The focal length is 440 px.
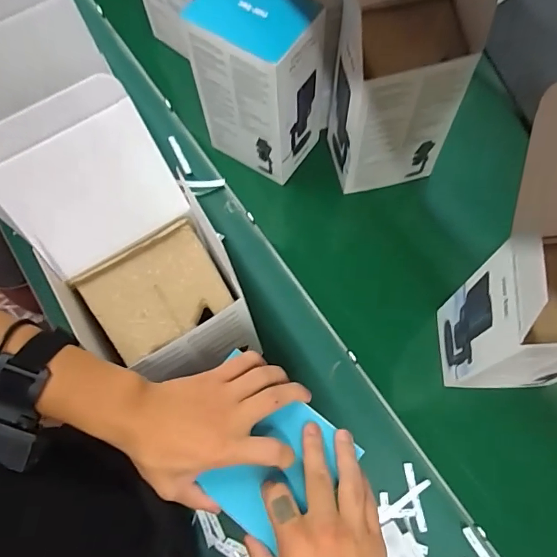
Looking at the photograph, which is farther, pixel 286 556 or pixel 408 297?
pixel 408 297

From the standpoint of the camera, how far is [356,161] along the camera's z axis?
0.69 meters

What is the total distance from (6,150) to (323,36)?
0.42 meters

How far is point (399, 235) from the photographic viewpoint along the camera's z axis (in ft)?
2.37

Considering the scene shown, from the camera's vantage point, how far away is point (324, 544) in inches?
11.09

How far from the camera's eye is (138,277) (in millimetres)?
455

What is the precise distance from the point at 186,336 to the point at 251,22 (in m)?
0.41

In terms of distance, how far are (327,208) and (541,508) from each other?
0.58 m

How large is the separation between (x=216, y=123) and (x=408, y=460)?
0.59m

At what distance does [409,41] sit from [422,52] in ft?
0.07

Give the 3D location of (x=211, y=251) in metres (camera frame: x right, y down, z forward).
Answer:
(-0.069, -0.024, 0.463)

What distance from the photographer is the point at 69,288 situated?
446 millimetres

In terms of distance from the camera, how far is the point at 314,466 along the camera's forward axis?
332mm

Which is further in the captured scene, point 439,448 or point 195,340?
point 439,448

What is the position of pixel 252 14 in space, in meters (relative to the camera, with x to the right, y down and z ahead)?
(-0.032, -0.324, 0.596)

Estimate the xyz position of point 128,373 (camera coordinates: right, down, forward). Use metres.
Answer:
(-0.119, 0.077, 0.344)

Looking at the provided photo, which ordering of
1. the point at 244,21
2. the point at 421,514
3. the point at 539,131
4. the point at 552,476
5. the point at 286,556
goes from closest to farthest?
the point at 286,556 < the point at 539,131 < the point at 421,514 < the point at 244,21 < the point at 552,476

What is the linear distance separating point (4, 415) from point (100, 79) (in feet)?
0.94

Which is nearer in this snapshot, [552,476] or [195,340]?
[195,340]

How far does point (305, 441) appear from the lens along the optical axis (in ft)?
1.16

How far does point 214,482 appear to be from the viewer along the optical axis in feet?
1.15

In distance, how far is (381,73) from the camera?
0.54m

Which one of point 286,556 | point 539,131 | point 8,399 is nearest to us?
point 286,556
